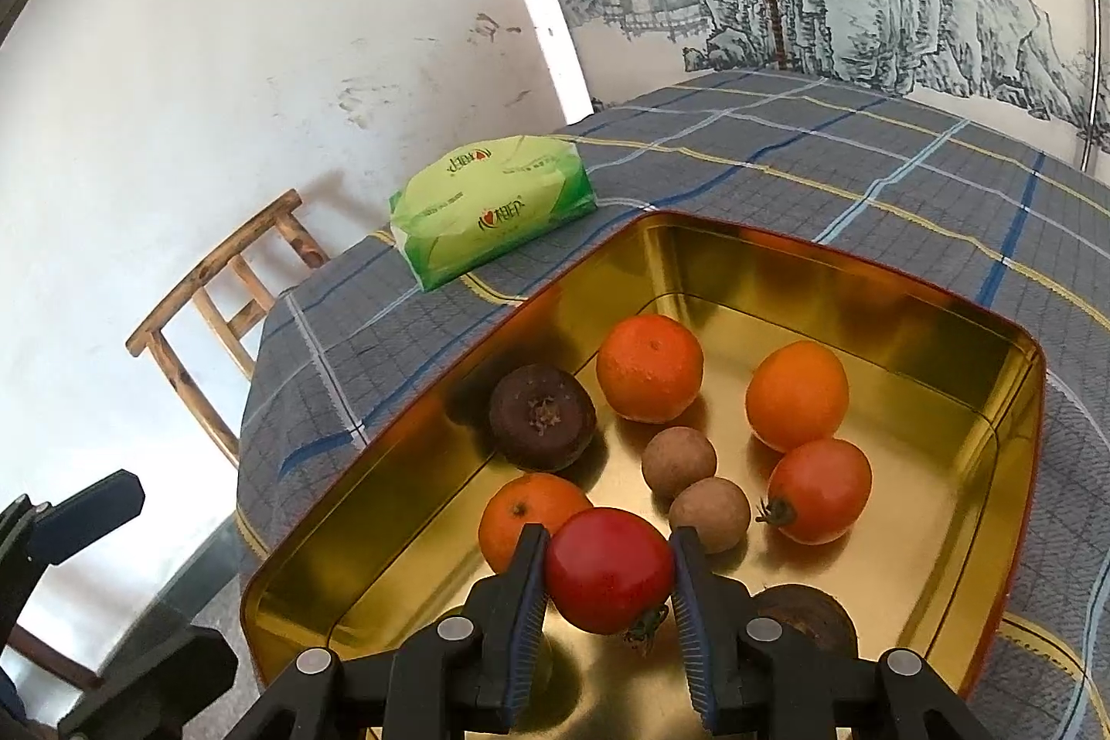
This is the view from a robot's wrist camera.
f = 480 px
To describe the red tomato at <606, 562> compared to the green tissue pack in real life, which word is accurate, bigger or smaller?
smaller

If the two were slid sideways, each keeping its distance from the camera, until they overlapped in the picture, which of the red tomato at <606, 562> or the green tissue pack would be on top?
the red tomato

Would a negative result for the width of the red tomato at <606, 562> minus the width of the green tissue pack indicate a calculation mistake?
no

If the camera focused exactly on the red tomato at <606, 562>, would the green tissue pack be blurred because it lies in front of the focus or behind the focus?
behind the focus

